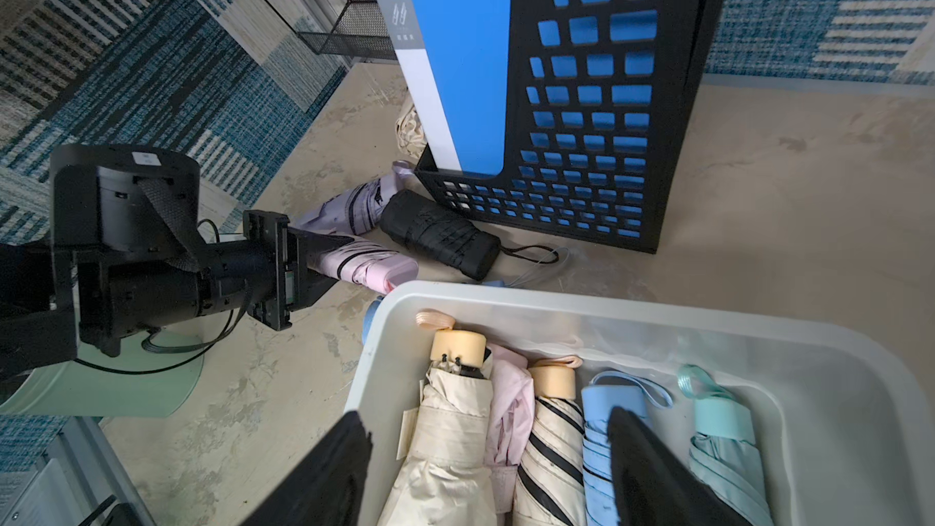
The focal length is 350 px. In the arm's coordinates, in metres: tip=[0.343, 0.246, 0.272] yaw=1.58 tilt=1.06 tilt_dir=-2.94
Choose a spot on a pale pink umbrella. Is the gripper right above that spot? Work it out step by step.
Pale pink umbrella: pixel (508, 399)
Where the gripper would land: (573, 457)
Error right in the picture ≈ -0.044 m
Error up in the picture ≈ 0.036 m
Picture right, in the arm's axes = (cos(yaw), sin(yaw)) = (cos(1.58), sin(1.58)) = (-0.009, 1.000)
Picture up, in the arm's axes = (-sin(yaw), cos(yaw)) = (-1.000, -0.009)
Move = error right · picture right + error up · picture up = -0.044 · (-0.009, 1.000) + 0.036 · (-1.000, -0.009) = (-0.036, -0.044) m
New position = tip + move = (0.343, 0.246) + (-0.036, -0.044) = (0.307, 0.202) m
Length of the move = √((-0.036)² + (-0.044)²) = 0.057 m
Lined up (within 0.02 m)? 0.057 ≥ 0.02, so no
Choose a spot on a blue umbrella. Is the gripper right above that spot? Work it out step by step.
Blue umbrella: pixel (594, 437)
Where the gripper would land: (573, 457)
Error right in the picture ≈ 0.017 m
Error up in the picture ≈ 0.012 m
Picture right, in the arm's axes = (cos(yaw), sin(yaw)) = (cos(1.58), sin(1.58)) = (-0.009, 1.000)
Picture up, in the arm's axes = (-sin(yaw), cos(yaw)) = (-1.000, -0.009)
Move = error right · picture right + error up · picture up = 0.017 · (-0.009, 1.000) + 0.012 · (-1.000, -0.009) = (-0.012, 0.017) m
New position = tip + move = (0.343, 0.246) + (-0.012, 0.017) = (0.331, 0.263) m
Length of the move = √((-0.012)² + 0.017²) = 0.021 m
Lined up (within 0.02 m)? 0.021 ≥ 0.02, so no
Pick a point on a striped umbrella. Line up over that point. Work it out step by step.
Striped umbrella: pixel (554, 442)
Where the gripper would land: (573, 457)
Error right in the picture ≈ -0.013 m
Error up in the picture ≈ 0.009 m
Picture right, in the arm's axes = (cos(yaw), sin(yaw)) = (cos(1.58), sin(1.58)) = (-0.009, 1.000)
Picture up, in the arm's axes = (-sin(yaw), cos(yaw)) = (-1.000, -0.009)
Move = error right · picture right + error up · picture up = -0.013 · (-0.009, 1.000) + 0.009 · (-1.000, -0.009) = (-0.009, -0.013) m
New position = tip + move = (0.343, 0.246) + (-0.009, -0.013) = (0.334, 0.233) m
Length of the move = √((-0.009)² + (-0.013)²) = 0.016 m
Lined up already (within 0.02 m)? 0.016 < 0.02, so yes
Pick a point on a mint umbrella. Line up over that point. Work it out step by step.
Mint umbrella: pixel (723, 437)
Where the gripper would land: (573, 457)
Error right in the picture ≈ 0.102 m
Error up in the picture ≈ 0.011 m
Picture right, in the arm's axes = (cos(yaw), sin(yaw)) = (cos(1.58), sin(1.58)) = (-0.009, 1.000)
Picture up, in the arm's axes = (-sin(yaw), cos(yaw)) = (-1.000, -0.009)
Move = error right · picture right + error up · picture up = 0.102 · (-0.009, 1.000) + 0.011 · (-1.000, -0.009) = (-0.012, 0.102) m
New position = tip + move = (0.343, 0.246) + (-0.012, 0.102) = (0.331, 0.348) m
Length of the move = √((-0.012)² + 0.102²) = 0.103 m
Lined up already (within 0.02 m)? 0.103 ≥ 0.02, so no
